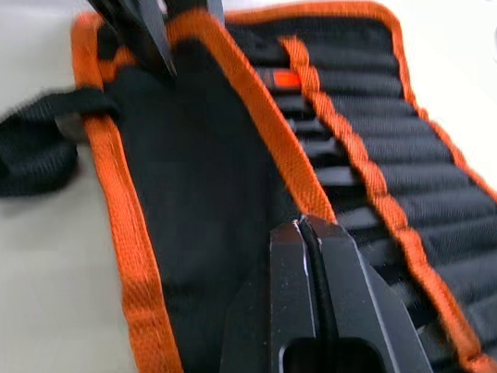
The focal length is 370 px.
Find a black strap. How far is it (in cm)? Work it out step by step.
Pixel: (26, 159)
Opposite edges: (21, 108), (68, 178)
Apparent size = sqrt((68 - 21)**2 + (178 - 108)**2) = 84 px
Physical size ~ 2.5 cm
Depth = focal length * physical size / apparent size = 370 * 2.5 / 84 = 11.0 cm
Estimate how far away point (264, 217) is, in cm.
11.3
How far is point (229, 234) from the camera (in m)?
0.11
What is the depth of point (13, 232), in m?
0.10
